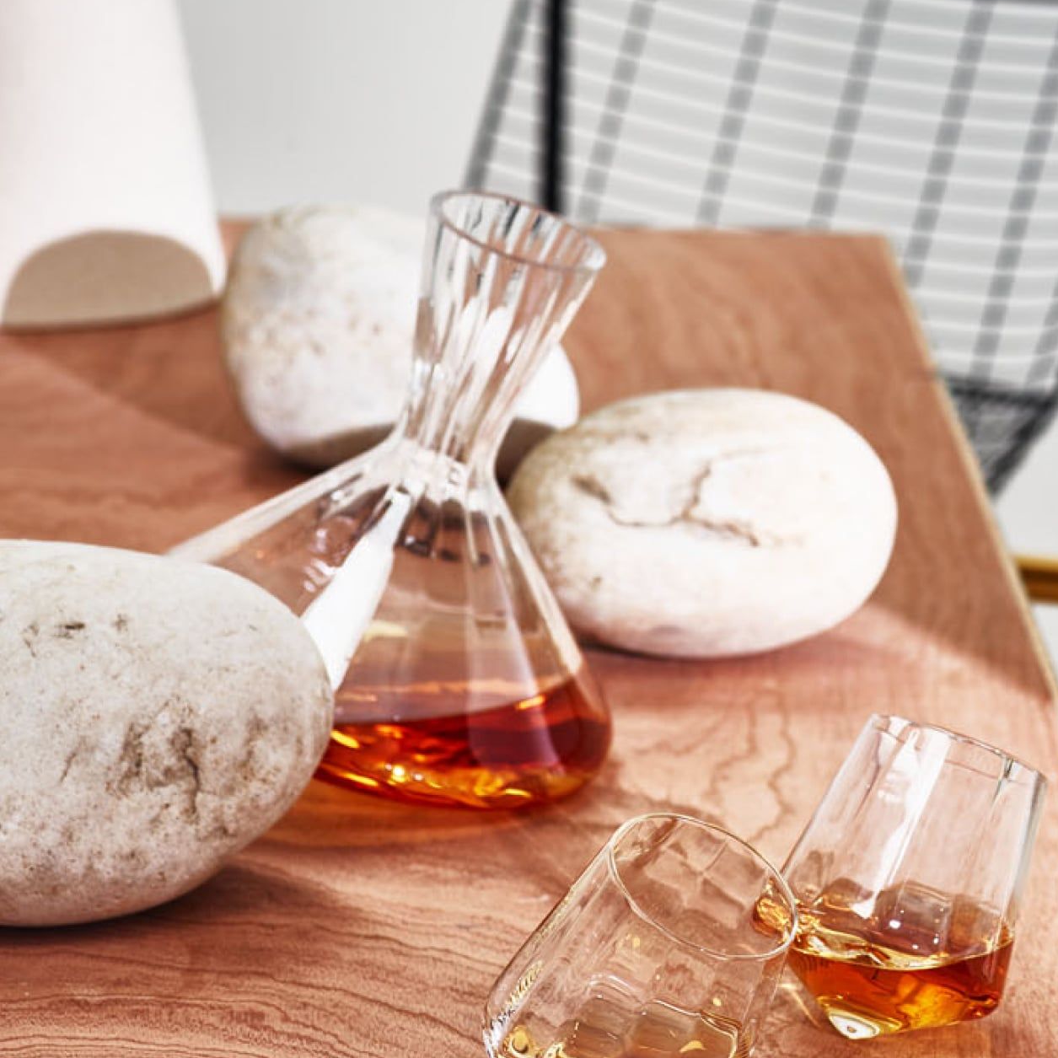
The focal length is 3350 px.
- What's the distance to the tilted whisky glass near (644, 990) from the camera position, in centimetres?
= 98.0
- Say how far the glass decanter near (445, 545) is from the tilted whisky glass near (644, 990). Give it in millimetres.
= 237
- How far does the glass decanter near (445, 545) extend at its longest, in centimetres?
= 21.1
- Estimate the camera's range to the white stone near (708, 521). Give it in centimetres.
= 122.5
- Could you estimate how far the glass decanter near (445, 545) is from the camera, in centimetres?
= 116.5
